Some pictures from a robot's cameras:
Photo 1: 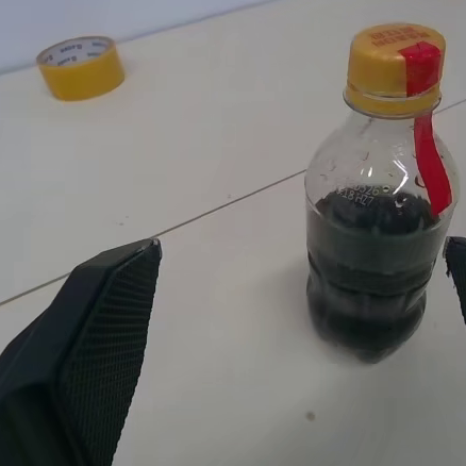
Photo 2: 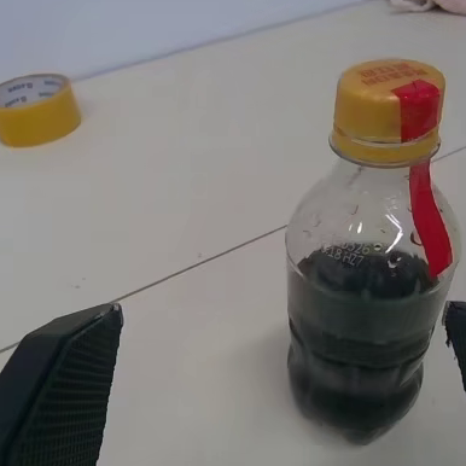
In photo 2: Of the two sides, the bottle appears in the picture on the right.
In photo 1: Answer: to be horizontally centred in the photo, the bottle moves left.
